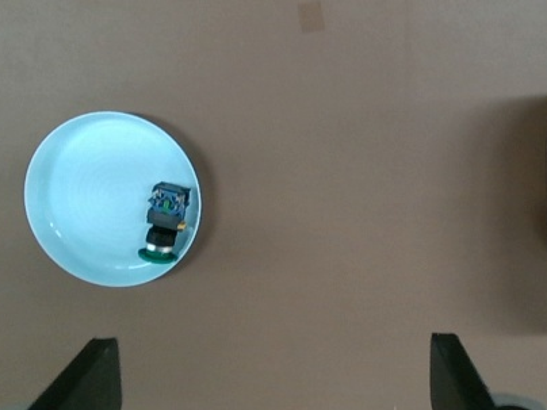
The physical width of the light blue plate comes out to 18.6 cm.
